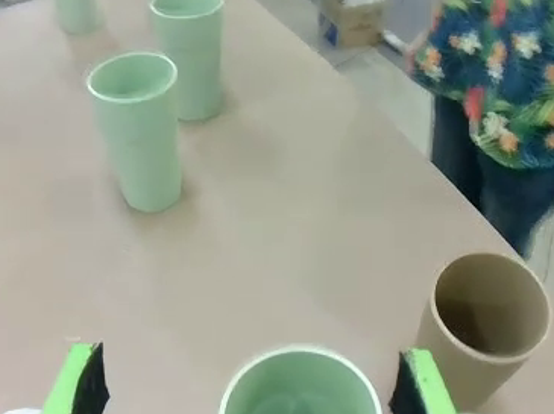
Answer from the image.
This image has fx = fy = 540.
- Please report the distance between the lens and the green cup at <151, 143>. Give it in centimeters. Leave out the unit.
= 53.8
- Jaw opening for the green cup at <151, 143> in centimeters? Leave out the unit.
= 7.5
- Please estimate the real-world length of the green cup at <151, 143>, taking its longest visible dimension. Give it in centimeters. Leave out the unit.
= 17.1
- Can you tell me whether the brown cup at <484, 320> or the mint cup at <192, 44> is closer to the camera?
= brown cup
